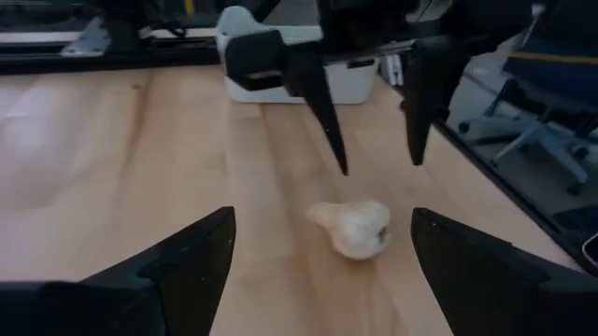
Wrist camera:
- point (393,142) distance from viewpoint (centimeters): 32.8
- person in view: no
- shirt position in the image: shirt not found
